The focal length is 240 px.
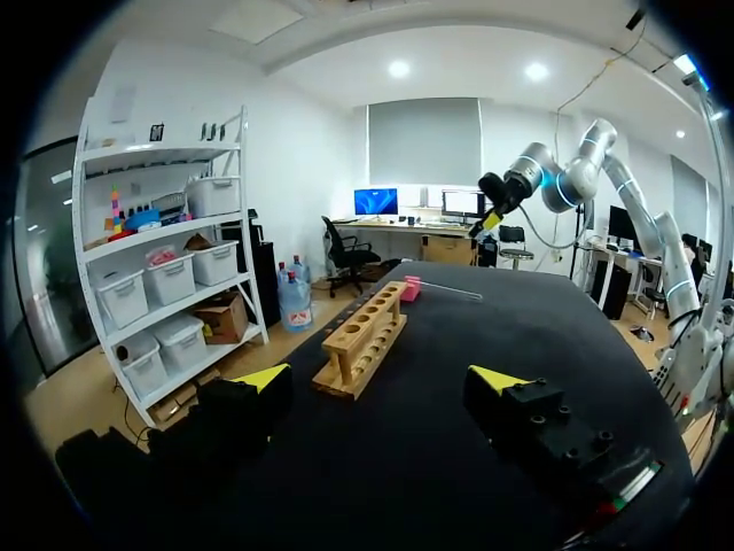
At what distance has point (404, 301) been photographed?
23.72 inches

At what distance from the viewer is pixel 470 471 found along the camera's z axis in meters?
0.173

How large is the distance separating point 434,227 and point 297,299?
154.3cm

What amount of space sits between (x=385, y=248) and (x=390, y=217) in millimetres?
419

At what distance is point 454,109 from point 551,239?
1.914 metres

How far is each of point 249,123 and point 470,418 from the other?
2.470m

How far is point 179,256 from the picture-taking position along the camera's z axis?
100.7cm

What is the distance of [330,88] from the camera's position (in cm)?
208.3

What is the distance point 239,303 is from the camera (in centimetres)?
148.6

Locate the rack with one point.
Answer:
(367, 335)

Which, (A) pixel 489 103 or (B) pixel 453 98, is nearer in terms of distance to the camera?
(A) pixel 489 103

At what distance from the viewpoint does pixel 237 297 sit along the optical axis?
1.469 metres

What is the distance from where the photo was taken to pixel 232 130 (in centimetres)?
148.9

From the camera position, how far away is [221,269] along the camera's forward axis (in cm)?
126.5

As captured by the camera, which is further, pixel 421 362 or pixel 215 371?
pixel 215 371

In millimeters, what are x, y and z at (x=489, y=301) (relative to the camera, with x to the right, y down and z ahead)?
(291, 55, 587)

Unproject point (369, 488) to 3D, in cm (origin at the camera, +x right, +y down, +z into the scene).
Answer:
(-0.8, 19.6, 16.5)

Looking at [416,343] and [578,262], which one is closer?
[416,343]
